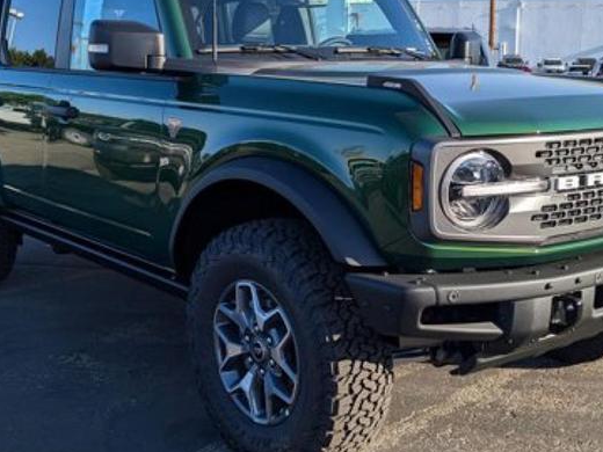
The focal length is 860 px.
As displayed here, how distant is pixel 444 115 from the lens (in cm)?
274

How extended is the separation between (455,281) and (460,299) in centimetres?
6

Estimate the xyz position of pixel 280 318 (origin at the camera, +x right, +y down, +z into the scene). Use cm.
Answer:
(-8, 34, 318)

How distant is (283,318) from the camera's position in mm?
3121

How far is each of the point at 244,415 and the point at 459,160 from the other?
1.32m

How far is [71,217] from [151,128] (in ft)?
3.29

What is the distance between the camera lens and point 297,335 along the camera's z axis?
3.03m

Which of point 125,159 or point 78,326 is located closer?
point 125,159

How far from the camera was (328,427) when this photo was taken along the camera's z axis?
301 cm

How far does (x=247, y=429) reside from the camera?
331 cm

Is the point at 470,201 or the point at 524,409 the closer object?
the point at 470,201

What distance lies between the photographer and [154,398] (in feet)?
13.3

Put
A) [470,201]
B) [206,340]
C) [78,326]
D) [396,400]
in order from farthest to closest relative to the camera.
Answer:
1. [78,326]
2. [396,400]
3. [206,340]
4. [470,201]

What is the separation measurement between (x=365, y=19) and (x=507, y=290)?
2126mm

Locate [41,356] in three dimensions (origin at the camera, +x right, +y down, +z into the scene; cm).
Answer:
(-139, 69, 461)

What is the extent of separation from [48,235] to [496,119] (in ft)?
9.50

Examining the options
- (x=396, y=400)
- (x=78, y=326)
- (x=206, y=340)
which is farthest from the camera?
(x=78, y=326)

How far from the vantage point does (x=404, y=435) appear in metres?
3.70

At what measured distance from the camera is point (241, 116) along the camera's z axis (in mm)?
3293

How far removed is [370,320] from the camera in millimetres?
2805

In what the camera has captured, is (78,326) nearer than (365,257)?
No

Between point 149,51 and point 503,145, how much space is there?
5.11ft

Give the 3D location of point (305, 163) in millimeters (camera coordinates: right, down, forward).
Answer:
(14, -220, 3053)
